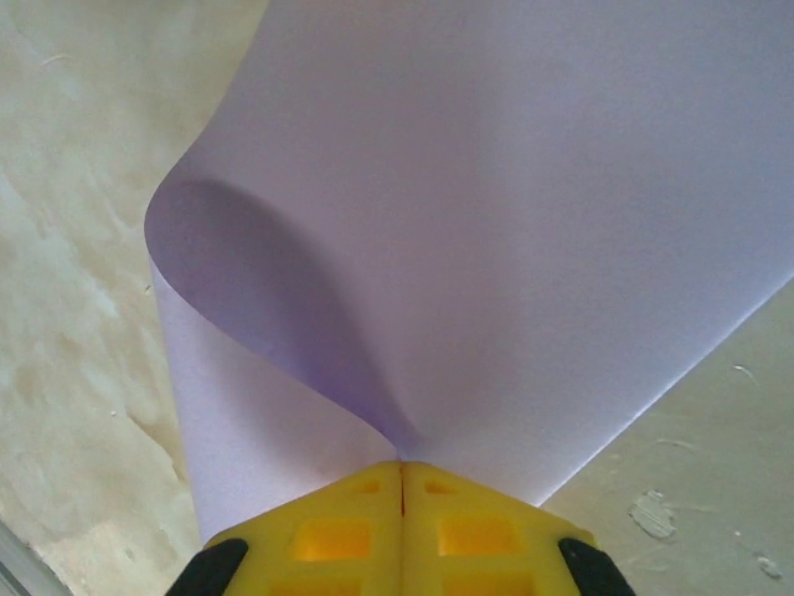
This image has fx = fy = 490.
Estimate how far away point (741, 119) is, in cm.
6.5
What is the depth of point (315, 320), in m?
0.103
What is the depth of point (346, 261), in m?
0.097
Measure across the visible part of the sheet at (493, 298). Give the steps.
Real size: about 12.3 cm
Endpoints: (158, 298), (768, 298)
Size in the image = 768 - 158 = 610 px
